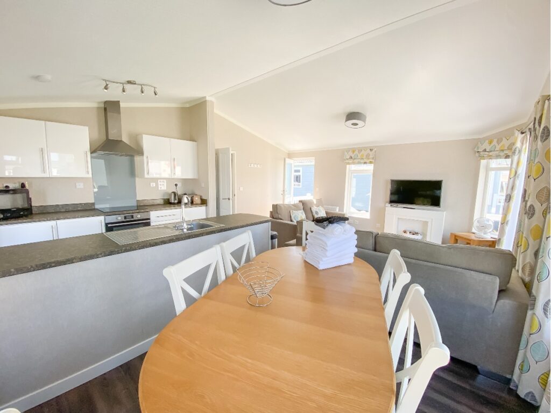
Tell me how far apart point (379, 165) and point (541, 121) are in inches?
143

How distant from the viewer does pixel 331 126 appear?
4586 mm

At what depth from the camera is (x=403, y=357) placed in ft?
5.42

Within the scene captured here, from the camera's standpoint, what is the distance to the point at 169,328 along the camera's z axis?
2.52 feet

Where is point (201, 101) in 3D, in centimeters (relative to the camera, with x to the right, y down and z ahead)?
(-126, -179, 381)

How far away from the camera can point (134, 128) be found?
3.57 m

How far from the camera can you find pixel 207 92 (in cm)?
347

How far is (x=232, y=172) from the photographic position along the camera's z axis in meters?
4.49

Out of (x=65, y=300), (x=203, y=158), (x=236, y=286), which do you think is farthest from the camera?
(x=203, y=158)

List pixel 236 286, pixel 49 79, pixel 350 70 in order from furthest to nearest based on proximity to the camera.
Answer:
1. pixel 350 70
2. pixel 49 79
3. pixel 236 286

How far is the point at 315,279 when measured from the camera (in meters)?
1.18

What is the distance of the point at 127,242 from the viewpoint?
156 cm

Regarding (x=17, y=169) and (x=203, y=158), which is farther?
(x=203, y=158)

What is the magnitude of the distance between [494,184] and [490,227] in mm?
896

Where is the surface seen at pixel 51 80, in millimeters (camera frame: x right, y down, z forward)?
(-2260, -1267, 2252)

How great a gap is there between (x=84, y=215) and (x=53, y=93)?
1.44 m

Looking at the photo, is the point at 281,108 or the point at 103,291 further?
the point at 281,108

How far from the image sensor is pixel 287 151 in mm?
6867

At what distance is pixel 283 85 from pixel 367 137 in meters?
2.59

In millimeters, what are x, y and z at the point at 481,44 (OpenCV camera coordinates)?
(1962, -1547, 2129)

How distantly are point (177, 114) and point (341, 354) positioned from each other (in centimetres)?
443

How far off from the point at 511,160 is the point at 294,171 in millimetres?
4888

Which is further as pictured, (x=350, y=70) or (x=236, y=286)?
(x=350, y=70)
